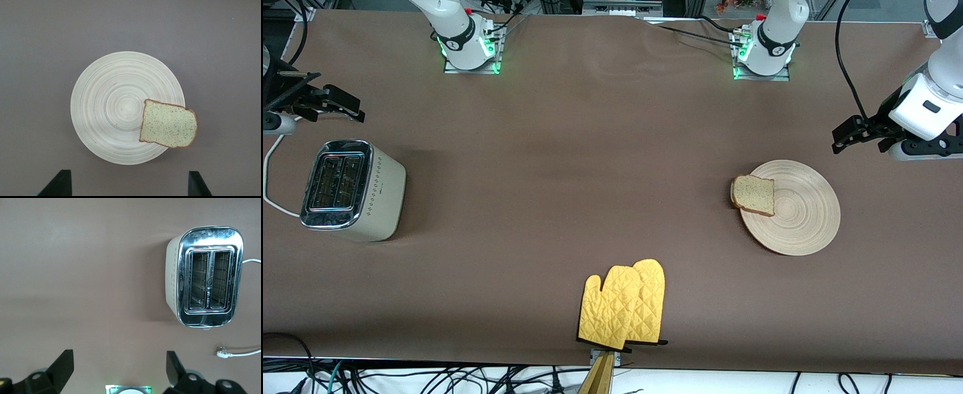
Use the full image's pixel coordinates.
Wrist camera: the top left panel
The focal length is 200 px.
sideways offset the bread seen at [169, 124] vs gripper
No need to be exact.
right: 8 centimeters

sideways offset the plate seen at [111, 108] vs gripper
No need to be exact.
left: 8 centimeters

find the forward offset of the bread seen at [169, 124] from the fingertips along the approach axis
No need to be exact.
roughly 34 centimeters

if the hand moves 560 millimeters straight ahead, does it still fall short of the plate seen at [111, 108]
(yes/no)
no

